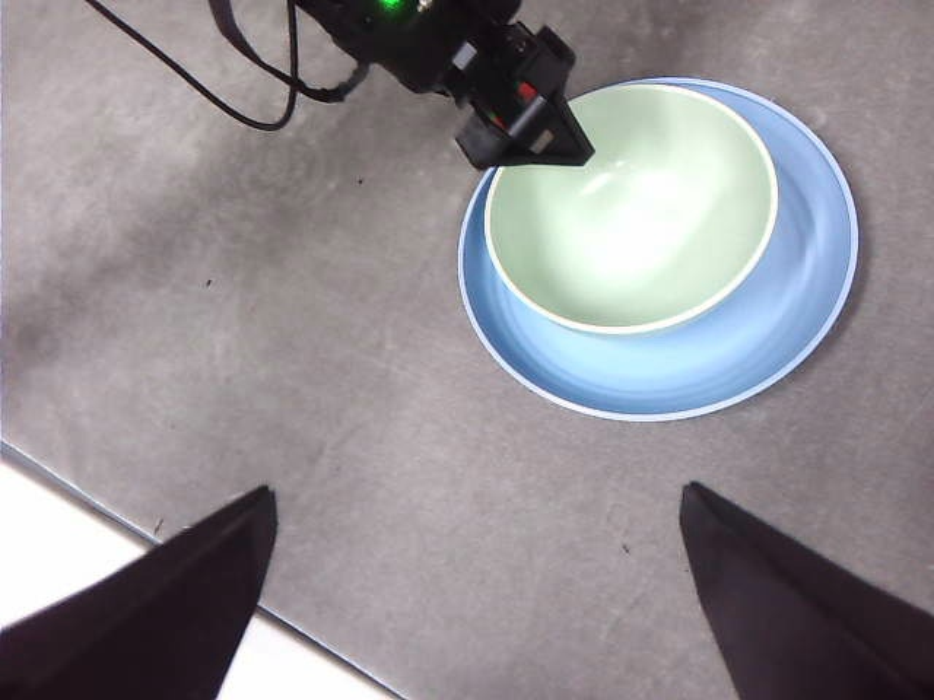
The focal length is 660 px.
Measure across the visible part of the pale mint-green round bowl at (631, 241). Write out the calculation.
Real size ≈ 13.2 cm
Edges: (534, 307), (738, 115)
Size in pixels = √((738 − 534)² + (307 − 115)²) = 280 px
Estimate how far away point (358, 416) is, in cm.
37.7
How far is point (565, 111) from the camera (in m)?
0.313
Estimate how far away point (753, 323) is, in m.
0.332
